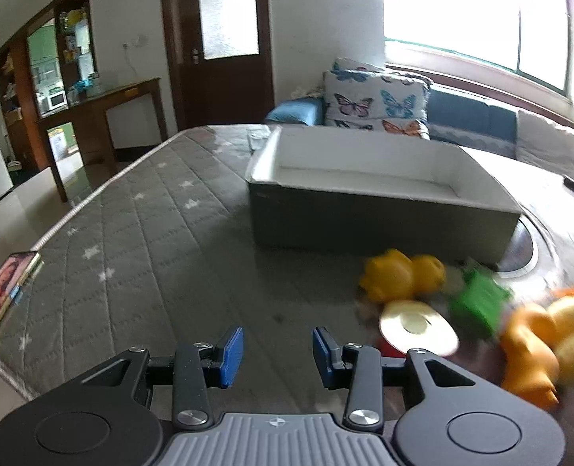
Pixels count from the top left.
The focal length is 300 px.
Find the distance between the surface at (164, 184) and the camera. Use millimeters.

425 mm or so.

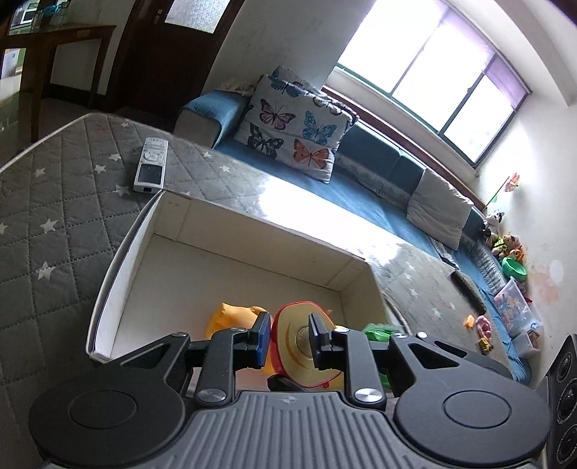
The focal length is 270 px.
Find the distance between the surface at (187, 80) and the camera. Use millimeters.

1636 mm or so.

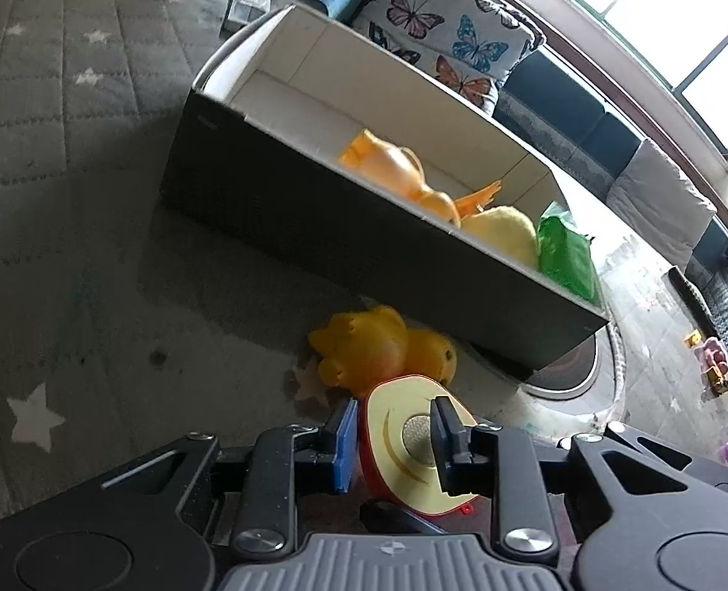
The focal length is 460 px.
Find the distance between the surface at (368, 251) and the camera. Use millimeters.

237 mm or so.

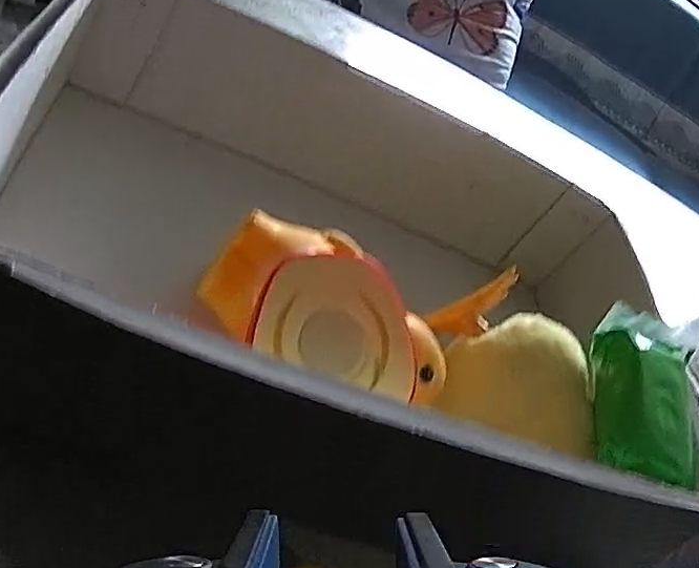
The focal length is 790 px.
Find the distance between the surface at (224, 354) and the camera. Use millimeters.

190 mm or so.

